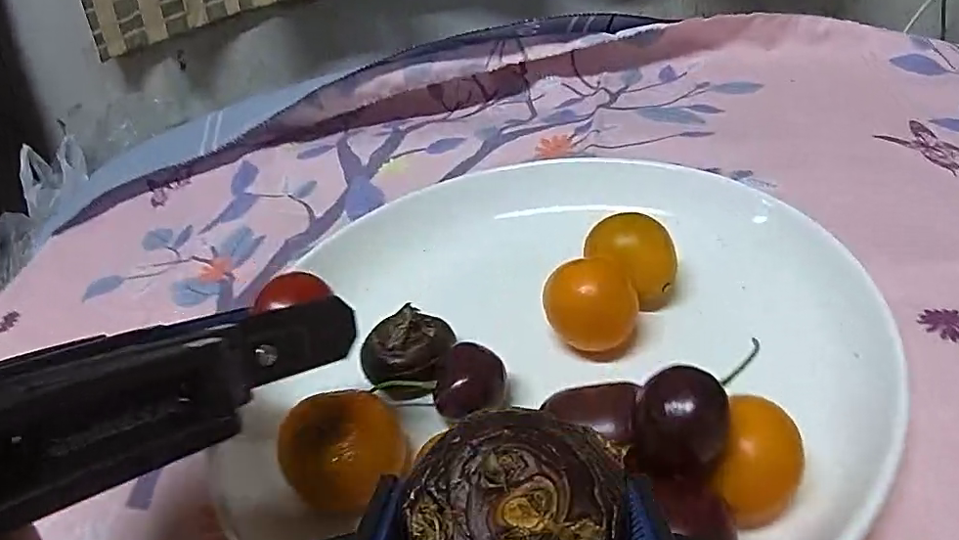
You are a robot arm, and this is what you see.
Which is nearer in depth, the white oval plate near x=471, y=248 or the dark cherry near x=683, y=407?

the dark cherry

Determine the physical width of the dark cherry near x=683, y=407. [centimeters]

about 2.3 cm

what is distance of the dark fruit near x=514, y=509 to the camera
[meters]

about 0.103 m

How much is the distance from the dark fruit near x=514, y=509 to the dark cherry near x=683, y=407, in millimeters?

about 54 mm

